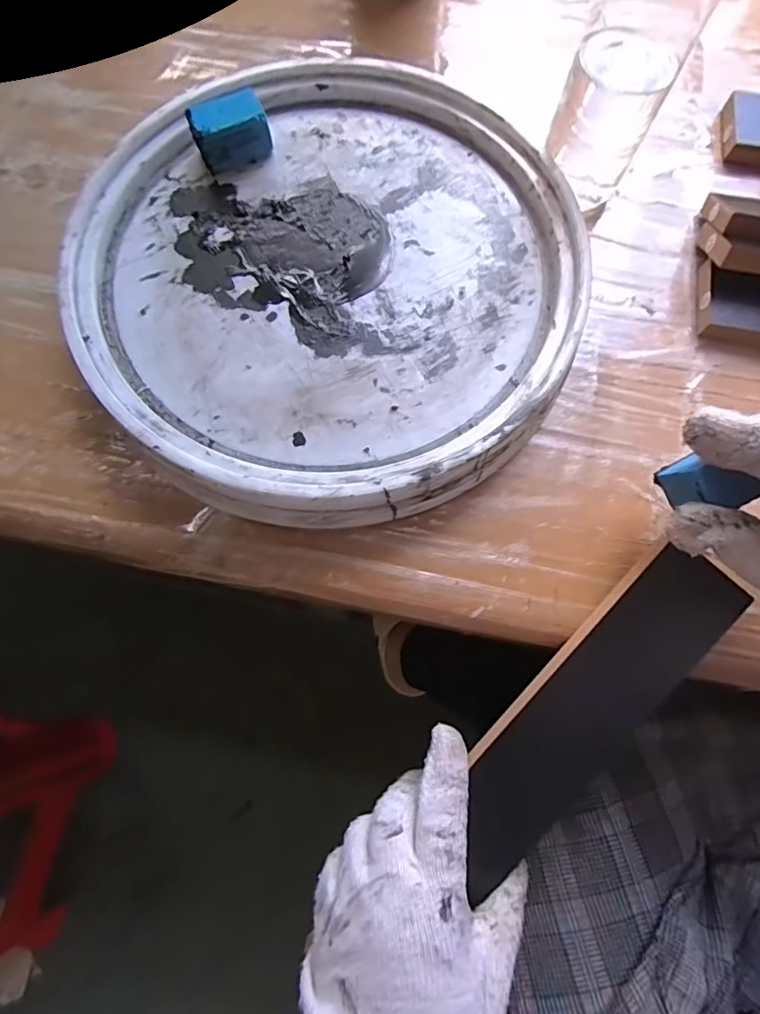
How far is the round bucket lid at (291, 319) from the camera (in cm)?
30.0
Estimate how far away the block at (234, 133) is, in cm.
31.2
